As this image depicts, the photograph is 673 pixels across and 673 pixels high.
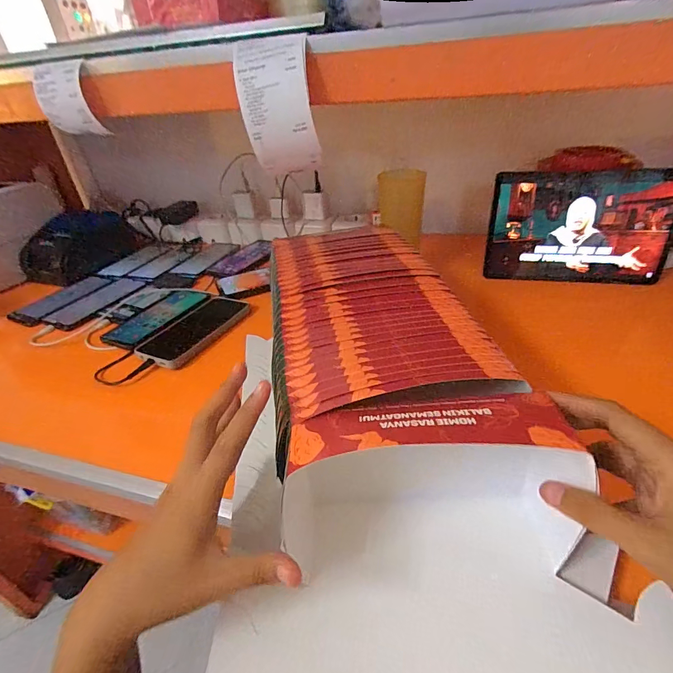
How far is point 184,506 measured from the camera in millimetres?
240

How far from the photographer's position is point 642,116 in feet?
2.19

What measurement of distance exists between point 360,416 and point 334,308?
0.14 metres

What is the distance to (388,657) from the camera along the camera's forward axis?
0.847 ft

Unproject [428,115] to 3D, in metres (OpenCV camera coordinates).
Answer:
(0.182, -0.438, 0.767)

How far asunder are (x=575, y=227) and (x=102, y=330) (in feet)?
2.42

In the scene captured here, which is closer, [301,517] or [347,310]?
[301,517]

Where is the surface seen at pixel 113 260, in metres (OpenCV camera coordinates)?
(-0.480, -0.163, 0.836)

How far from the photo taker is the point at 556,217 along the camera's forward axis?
1.910 ft

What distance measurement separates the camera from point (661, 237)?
1.823ft

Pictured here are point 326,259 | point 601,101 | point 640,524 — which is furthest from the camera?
point 601,101

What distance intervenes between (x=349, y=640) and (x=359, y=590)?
31mm

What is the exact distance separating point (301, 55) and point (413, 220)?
291 millimetres

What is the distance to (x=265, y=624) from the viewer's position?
0.26 meters

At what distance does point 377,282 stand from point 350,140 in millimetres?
534

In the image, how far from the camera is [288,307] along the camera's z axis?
0.37 meters

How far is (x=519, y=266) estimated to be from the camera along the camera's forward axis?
2.047ft

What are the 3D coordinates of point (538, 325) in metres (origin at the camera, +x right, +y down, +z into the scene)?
(0.396, -0.021, 0.759)

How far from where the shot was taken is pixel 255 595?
27.3 centimetres

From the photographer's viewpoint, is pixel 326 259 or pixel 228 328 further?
pixel 228 328

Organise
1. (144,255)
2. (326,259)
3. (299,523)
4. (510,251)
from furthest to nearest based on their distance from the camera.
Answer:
1. (144,255)
2. (510,251)
3. (326,259)
4. (299,523)

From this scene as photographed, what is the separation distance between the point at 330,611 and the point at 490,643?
0.11 m
